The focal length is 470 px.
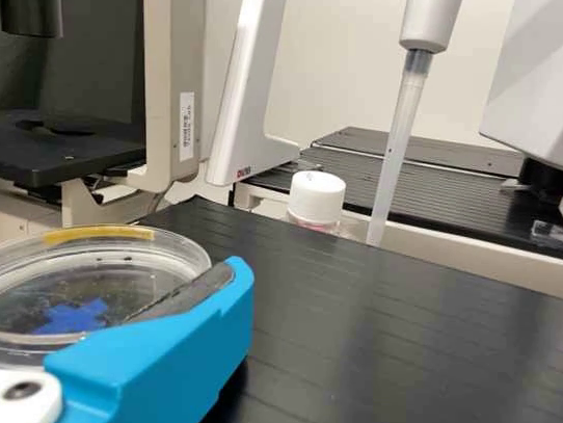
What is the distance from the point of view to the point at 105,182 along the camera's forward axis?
1.245 feet

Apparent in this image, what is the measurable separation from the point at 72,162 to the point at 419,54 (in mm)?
261

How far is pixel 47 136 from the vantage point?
40.6 cm

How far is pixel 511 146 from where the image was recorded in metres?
0.521

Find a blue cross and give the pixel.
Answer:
[73,317]

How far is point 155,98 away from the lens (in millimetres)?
340

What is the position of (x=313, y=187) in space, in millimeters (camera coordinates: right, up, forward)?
(21, 16, 312)

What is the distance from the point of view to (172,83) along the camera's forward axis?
1.102ft

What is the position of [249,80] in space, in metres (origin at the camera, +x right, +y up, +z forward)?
(-0.024, 0.101, 0.365)

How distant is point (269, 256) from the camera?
240mm

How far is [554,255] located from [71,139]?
40.0cm

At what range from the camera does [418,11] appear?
1.076 feet

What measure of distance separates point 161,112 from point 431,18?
0.657 ft

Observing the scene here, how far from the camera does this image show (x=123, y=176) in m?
0.374

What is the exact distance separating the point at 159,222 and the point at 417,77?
0.211 m
